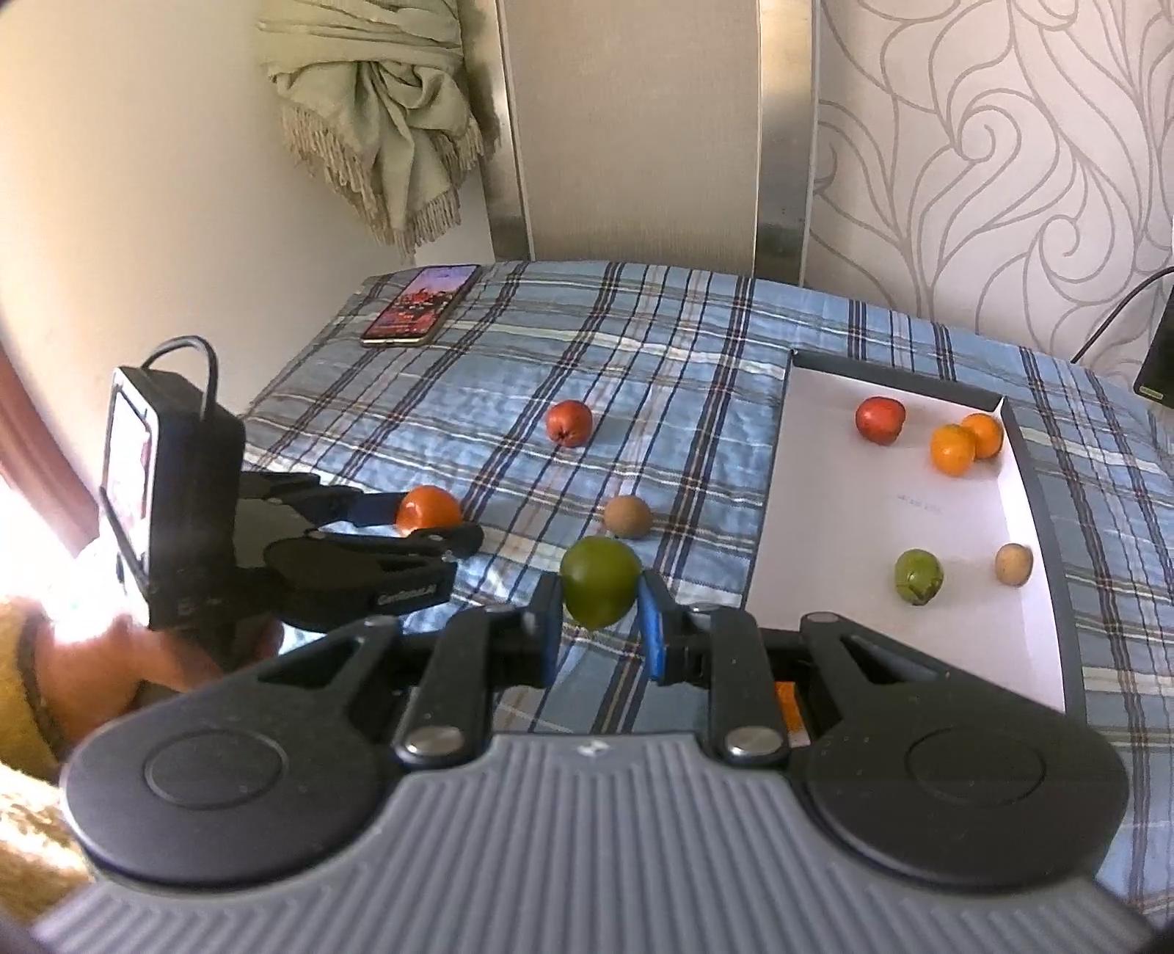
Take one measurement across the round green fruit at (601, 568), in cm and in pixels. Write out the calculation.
Real size ≈ 2.5 cm
Endpoints: (596, 536), (610, 626)
Apparent size = √((610 - 596)² + (626 - 536)²) = 91 px
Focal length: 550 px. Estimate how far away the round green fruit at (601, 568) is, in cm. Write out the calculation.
Distance = focal length × real size / apparent size = 550 × 2.5 / 91 = 15.1 cm
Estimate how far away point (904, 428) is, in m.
0.345
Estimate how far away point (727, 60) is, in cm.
42.9
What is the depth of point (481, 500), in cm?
33.3
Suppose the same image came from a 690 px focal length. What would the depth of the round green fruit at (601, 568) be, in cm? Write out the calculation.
Distance = focal length × real size / apparent size = 690 × 2.5 / 91 = 19.0 cm
